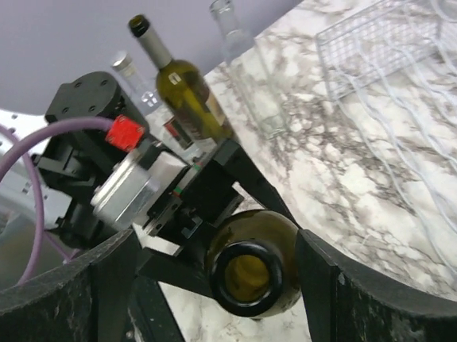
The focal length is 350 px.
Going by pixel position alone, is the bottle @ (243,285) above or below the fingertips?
below
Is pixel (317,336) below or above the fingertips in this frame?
below
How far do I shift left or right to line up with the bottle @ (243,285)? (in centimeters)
1.3 right
